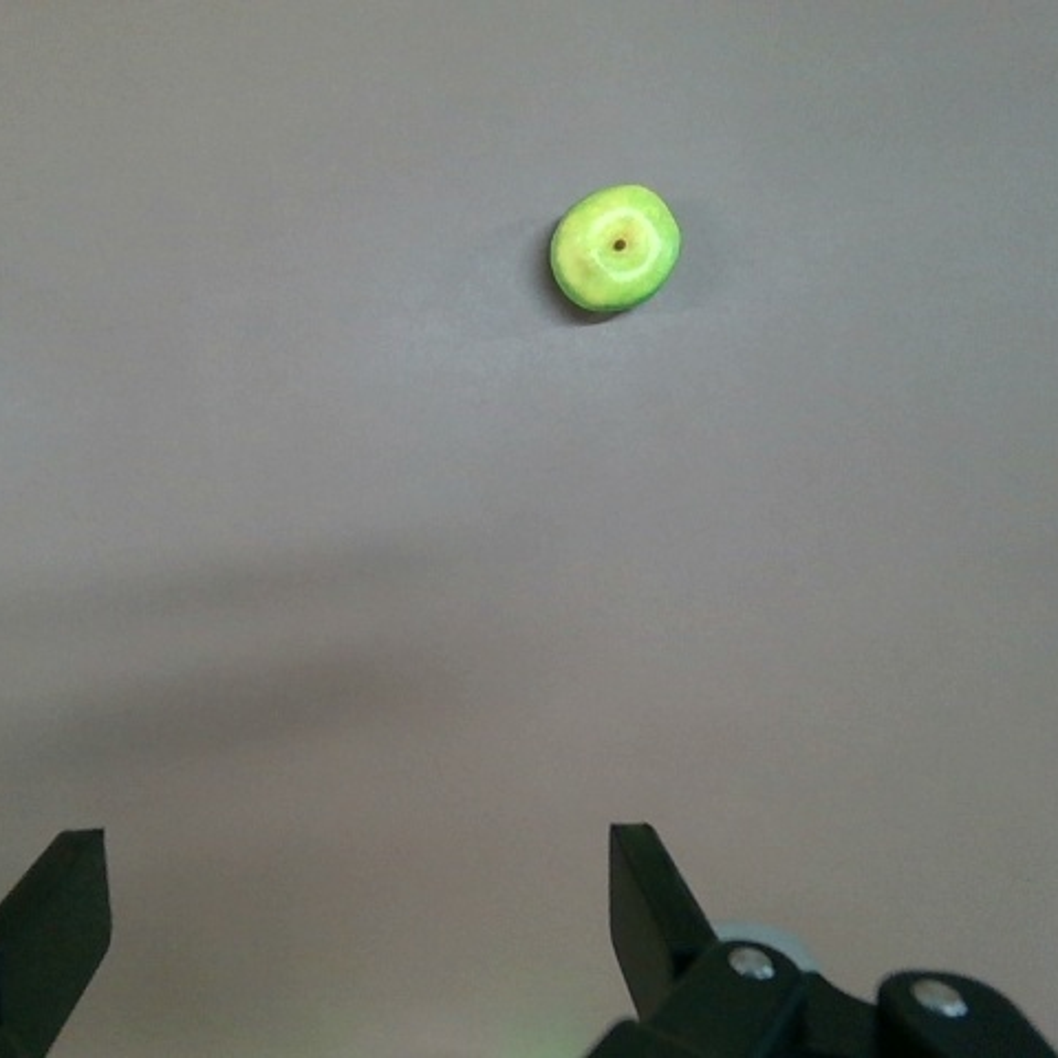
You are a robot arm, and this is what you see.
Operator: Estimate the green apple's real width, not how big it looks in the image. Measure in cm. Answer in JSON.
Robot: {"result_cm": 8.1}
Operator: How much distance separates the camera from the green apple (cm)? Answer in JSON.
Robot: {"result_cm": 53.8}
